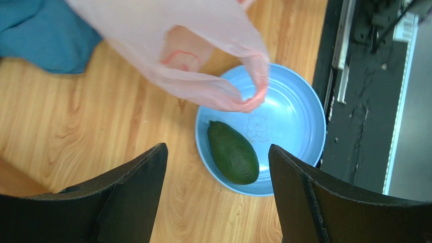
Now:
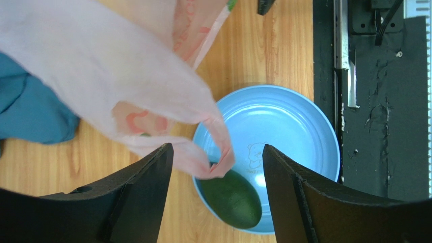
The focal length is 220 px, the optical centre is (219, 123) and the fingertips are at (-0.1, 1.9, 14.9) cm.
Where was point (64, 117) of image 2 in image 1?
[78, 49]
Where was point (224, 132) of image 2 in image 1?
[266, 69]
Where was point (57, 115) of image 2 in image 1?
[72, 45]
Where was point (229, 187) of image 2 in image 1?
[232, 144]
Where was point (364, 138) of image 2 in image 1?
[344, 130]
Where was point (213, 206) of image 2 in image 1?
[212, 160]
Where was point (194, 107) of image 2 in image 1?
[245, 45]
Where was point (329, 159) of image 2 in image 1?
[315, 142]
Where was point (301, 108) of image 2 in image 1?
[301, 93]
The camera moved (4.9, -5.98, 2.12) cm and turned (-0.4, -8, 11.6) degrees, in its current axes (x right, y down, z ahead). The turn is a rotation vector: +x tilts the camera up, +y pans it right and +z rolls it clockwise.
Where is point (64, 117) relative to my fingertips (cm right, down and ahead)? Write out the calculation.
In image 1: (78, 49)
Lens distortion: small
With the camera's turn undone = (78, 49) rotated by (0.4, 8, -11.6) degrees = (107, 78)
Disparity in x = 107 - 64 = 43 px
Pixels from centre = 107 - 219 = -112 px
Depth = (focal length * move right - pixels from centre * move ahead) / disparity = (220 * 4.9 - (-112) * 2.12) / 43 = (1078 - (-237.44)) / 43 = 1315.44 / 43 = 30.6 cm
Right of the camera: about -21.8 cm
Down from the camera: about -0.9 cm
Offset = (right, down, depth) - fingertips = (-21.8, -0.9, 30.6) - (-0.1, 1.9, 14.9) = (-21.7, -2.8, 15.7) cm
Would the fingertips close on that exact spot? no
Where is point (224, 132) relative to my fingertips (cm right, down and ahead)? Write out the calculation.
In image 1: (266, 69)
Lens distortion: small
With the camera's turn undone = (266, 69) rotated by (0.4, 8, -11.6) degrees = (287, 53)
Disparity in y = 53 - 132 = -79 px
Pixels from centre = 53 - 123 = -70 px
Depth = (focal length * move down - pixels from centre * move ahead) / disparity = (220 * (-5.98) - (-70) * 2.12) / (-79) = (-1315.6 - (-148.4)) / (-79) = -1167.2 / (-79) = 14.8 cm
Right of the camera = (x - centre x) * depth / focal length = (224 - 219) * 14.8 / 220 = 0.3 cm
Down from the camera = (y - centre y) * depth / focal length = (132 - 123) * 14.8 / 220 = 0.6 cm
Offset = (right, down, depth) - fingertips = (0.3, 0.6, 14.8) - (-0.1, 1.9, 14.9) = (0.4, -1.3, -0.1) cm
Would the fingertips close on that exact spot? maybe
